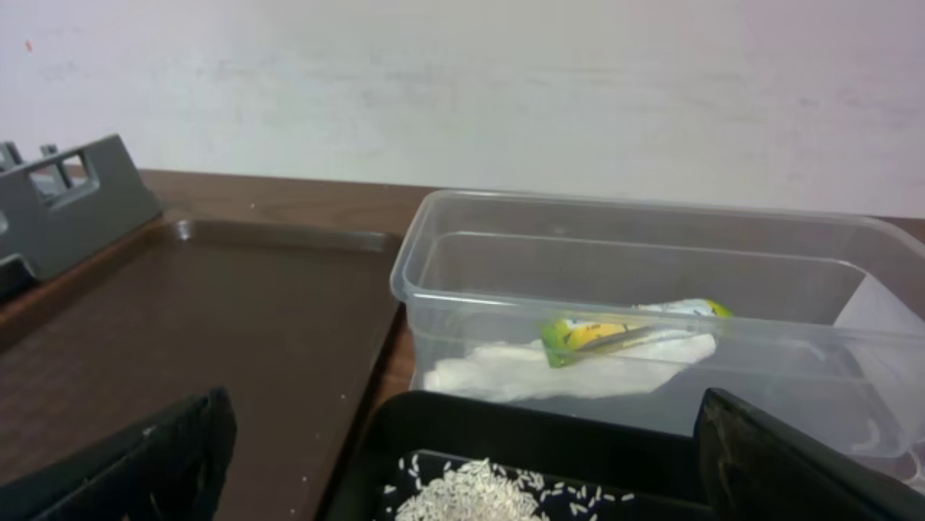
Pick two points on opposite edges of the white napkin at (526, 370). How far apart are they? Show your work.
Physical span ≈ 16.1 cm
Edges: (425, 375), (696, 363)
Span in pixels = sqrt((696 - 425)^2 + (375 - 363)^2) = 271 px
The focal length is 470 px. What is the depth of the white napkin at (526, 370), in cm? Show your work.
Distance = focal length * physical span / span in pixels = 470 * 16.1 / 271 = 27.9 cm
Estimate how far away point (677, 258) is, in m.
0.345
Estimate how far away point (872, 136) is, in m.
0.508
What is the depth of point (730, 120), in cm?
52.6
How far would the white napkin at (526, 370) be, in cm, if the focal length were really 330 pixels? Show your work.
Distance = focal length * physical span / span in pixels = 330 * 16.1 / 271 = 19.6 cm
